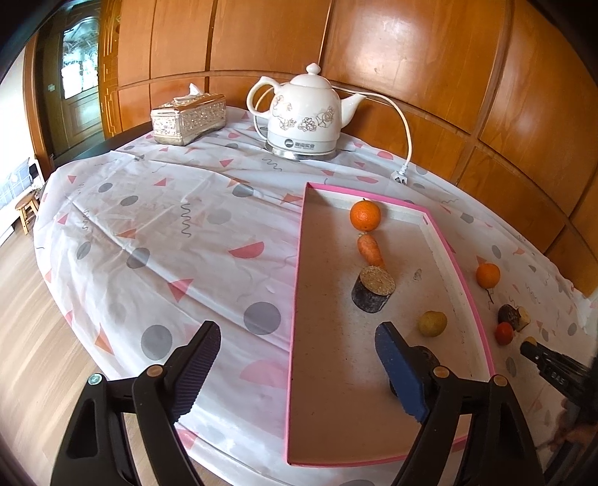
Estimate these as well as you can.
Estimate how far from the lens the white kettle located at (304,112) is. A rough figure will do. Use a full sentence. The depth of the white kettle located at (304,112) is 35cm.
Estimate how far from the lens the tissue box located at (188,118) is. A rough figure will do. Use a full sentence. The depth of the tissue box located at (188,118) is 40cm.
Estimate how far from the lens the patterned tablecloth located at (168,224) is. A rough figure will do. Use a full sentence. The depth of the patterned tablecloth located at (168,224) is 25cm.
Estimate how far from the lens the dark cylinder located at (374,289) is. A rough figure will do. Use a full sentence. The depth of the dark cylinder located at (374,289) is 18cm.
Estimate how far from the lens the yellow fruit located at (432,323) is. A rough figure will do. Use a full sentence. The depth of the yellow fruit located at (432,323) is 18cm.
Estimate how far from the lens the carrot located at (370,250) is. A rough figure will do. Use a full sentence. The depth of the carrot located at (370,250) is 24cm.
